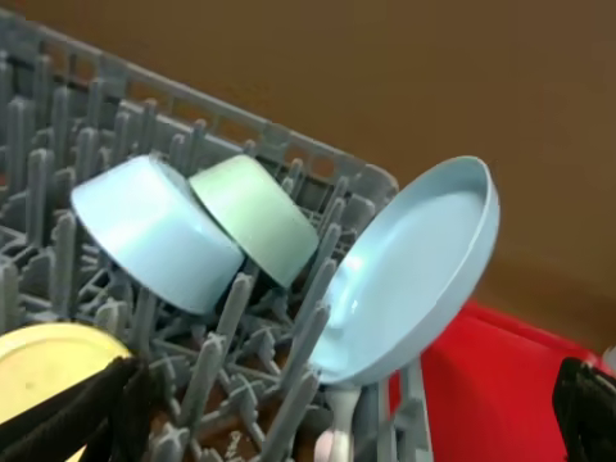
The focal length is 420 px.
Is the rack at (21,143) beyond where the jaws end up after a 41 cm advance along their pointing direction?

no

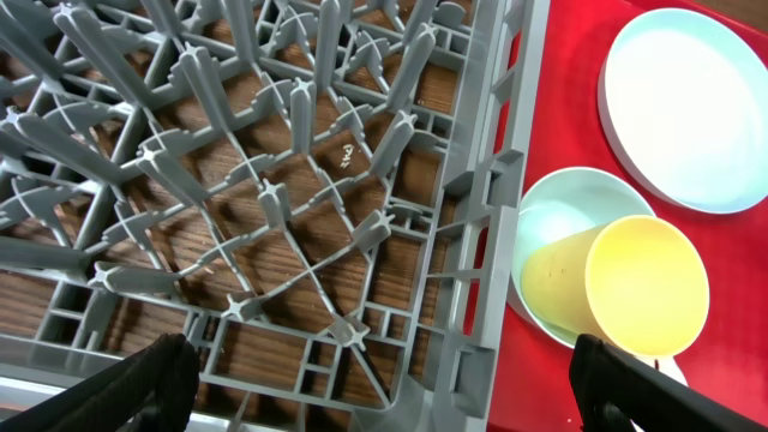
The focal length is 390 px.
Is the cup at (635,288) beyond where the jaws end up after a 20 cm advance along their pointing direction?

no

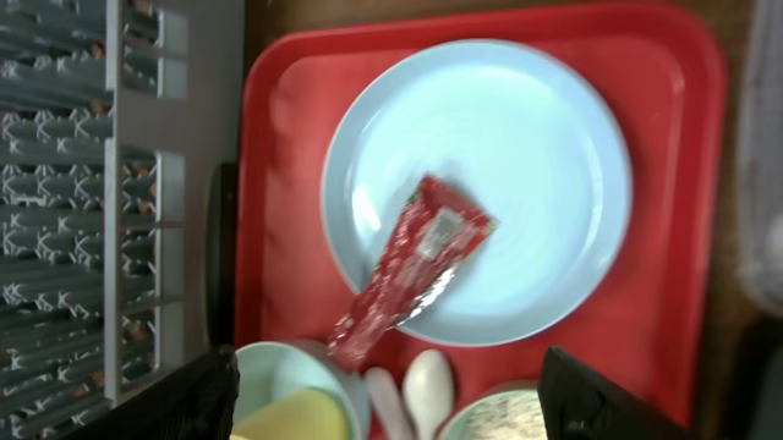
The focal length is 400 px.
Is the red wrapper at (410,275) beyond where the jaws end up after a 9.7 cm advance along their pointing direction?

yes

